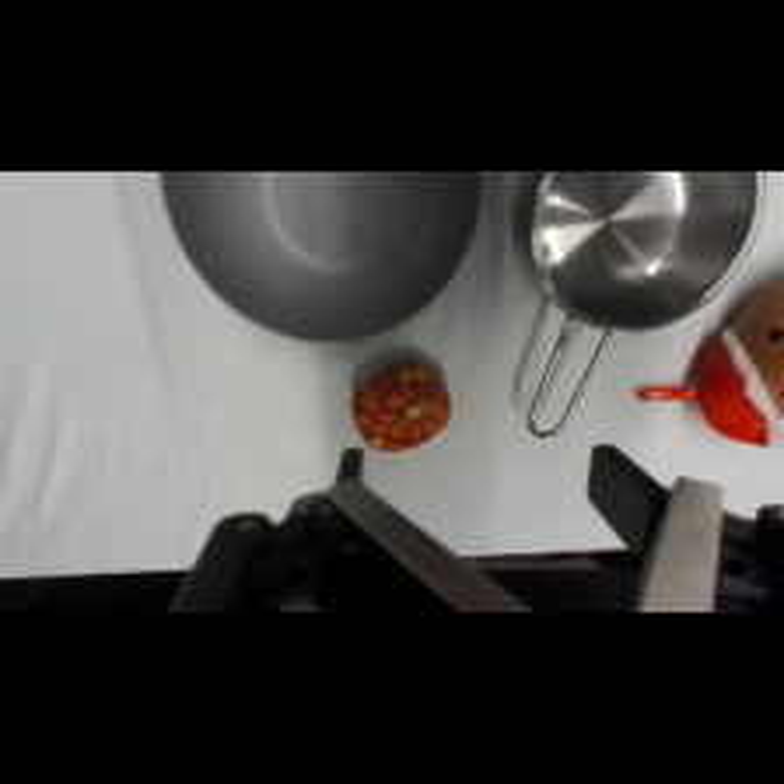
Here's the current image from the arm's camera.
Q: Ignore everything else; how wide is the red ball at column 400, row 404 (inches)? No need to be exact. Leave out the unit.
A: 3
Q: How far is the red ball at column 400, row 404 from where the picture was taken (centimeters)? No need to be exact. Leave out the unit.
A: 29
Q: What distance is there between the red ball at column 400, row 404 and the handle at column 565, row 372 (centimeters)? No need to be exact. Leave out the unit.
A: 14
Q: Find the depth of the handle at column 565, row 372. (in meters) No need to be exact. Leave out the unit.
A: 0.33
